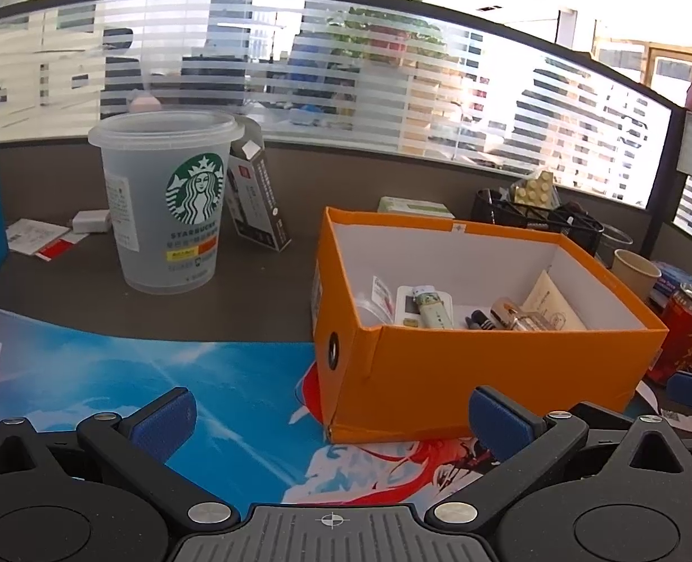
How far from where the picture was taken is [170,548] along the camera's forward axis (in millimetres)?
49

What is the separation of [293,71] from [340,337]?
383mm

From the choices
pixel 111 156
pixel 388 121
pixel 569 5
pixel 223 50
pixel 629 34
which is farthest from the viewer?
pixel 569 5

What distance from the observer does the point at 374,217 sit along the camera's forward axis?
40.5 centimetres

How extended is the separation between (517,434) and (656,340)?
0.287m

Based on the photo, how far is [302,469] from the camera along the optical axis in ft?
0.851

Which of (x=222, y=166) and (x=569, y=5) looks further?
(x=569, y=5)

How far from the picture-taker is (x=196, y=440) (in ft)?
0.863

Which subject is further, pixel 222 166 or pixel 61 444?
pixel 222 166

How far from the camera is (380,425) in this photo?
0.899 feet

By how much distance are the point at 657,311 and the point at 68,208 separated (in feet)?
2.914

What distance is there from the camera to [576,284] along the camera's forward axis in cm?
42.1

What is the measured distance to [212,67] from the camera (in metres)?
0.474

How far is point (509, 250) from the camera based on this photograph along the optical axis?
44.8 cm

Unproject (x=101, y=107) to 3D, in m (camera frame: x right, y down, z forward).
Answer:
(-0.336, -0.242, 0.474)

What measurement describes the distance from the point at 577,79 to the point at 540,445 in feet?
2.113

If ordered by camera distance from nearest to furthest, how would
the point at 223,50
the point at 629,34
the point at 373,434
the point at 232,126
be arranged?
the point at 373,434 → the point at 232,126 → the point at 223,50 → the point at 629,34

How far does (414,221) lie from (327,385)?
19.9cm

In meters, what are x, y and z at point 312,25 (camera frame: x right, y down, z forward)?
(-0.040, -0.325, 0.463)

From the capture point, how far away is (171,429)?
112 millimetres

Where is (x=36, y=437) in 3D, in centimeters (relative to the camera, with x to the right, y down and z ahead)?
(-7.0, 3.6, 7.2)

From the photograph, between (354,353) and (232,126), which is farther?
(232,126)
